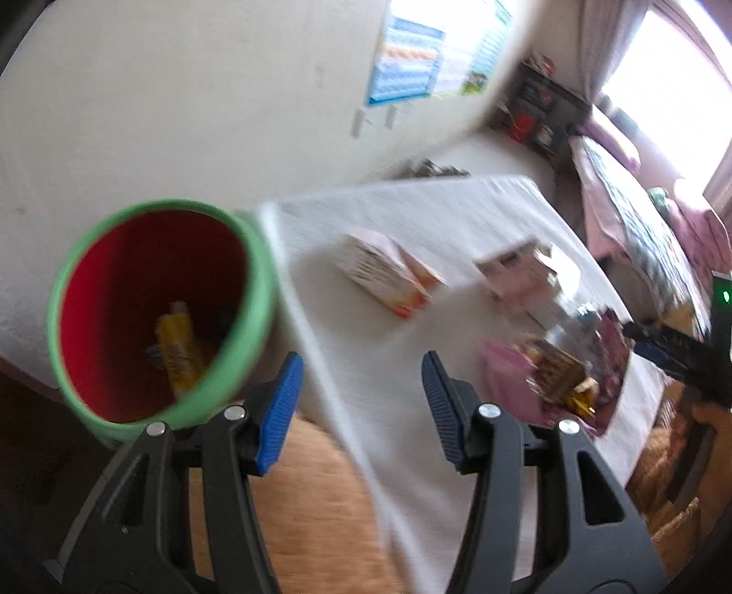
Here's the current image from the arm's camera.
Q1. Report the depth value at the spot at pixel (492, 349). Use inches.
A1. Approx. 8.8 inches

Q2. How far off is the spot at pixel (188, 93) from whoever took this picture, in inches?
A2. Approx. 11.2 inches

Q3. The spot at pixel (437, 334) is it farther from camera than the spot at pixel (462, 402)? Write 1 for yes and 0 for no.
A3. 1

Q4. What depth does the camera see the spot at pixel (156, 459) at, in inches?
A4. Approx. 1.9 inches

